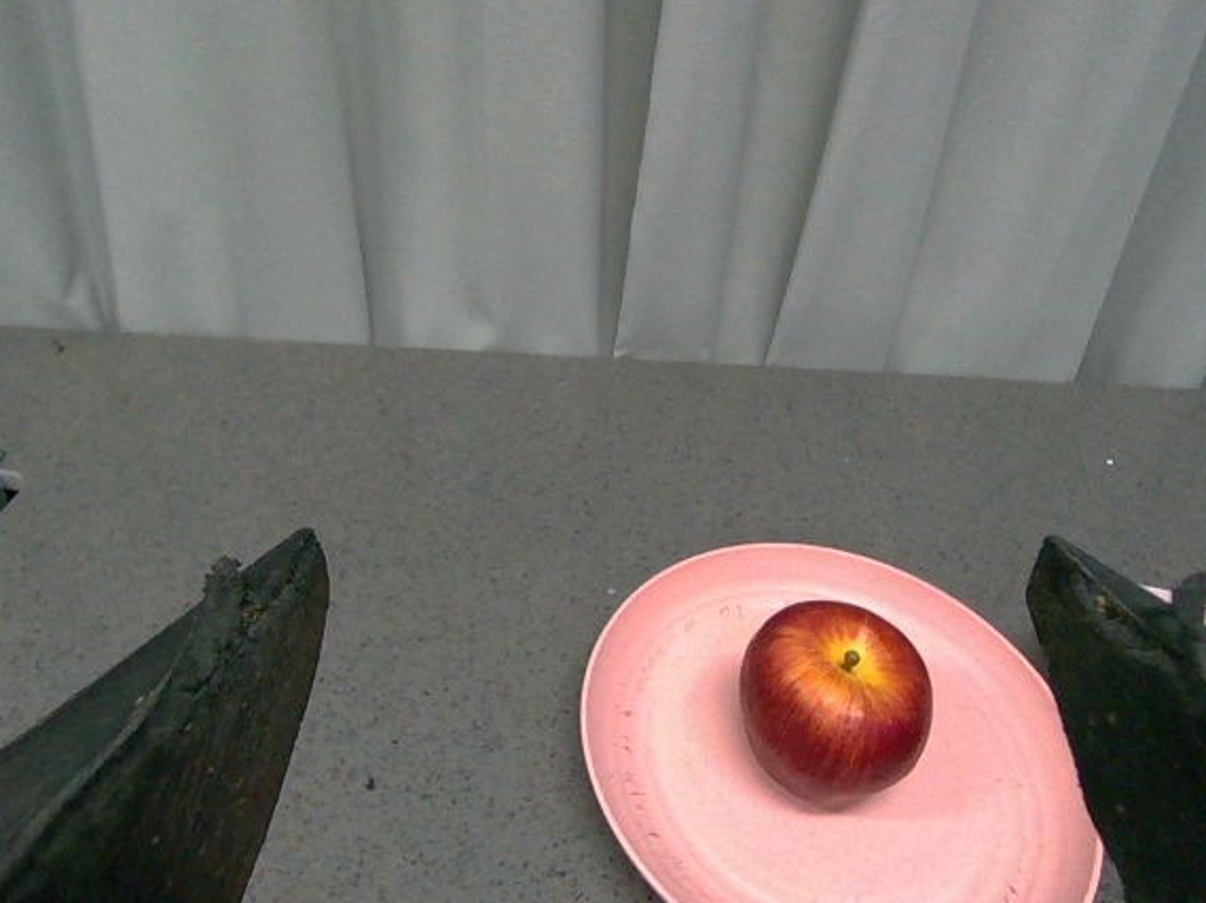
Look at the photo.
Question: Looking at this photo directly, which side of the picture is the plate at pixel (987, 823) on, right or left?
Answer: Right.

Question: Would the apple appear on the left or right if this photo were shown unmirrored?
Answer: Right.

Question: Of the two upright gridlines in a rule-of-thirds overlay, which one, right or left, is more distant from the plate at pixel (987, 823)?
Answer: Left.

